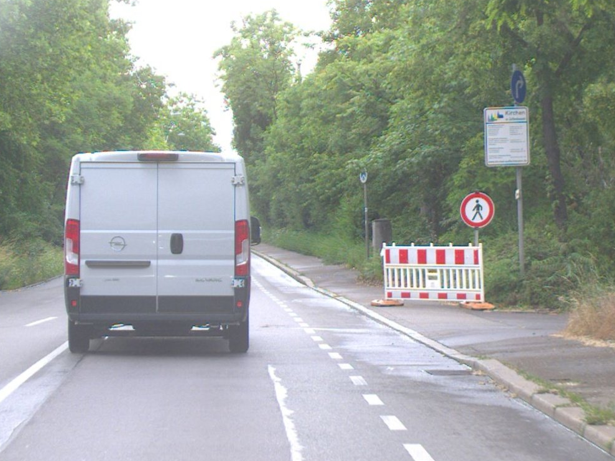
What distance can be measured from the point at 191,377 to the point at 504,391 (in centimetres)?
307

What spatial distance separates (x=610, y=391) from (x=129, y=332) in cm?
773

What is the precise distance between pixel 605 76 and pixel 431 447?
1002 inches

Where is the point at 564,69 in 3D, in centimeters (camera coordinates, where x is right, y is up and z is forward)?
(444, 277, 3696)

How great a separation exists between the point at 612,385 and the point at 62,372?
5686mm

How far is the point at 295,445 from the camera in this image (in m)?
13.9

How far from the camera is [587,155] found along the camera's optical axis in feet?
146

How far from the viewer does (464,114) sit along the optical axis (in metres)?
45.0

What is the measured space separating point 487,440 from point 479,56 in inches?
962

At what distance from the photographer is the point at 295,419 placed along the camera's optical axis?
15792 millimetres

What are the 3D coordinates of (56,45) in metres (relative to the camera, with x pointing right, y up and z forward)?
(-6.71, 4.92, 56.83)

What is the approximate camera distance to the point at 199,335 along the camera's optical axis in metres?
23.3

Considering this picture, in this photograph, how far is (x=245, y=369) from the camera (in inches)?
807

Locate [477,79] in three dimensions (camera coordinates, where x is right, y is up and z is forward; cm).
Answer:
(356, 314, 4470)

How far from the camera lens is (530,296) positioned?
118ft

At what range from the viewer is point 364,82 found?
62.7m

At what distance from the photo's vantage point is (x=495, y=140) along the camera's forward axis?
44602 millimetres
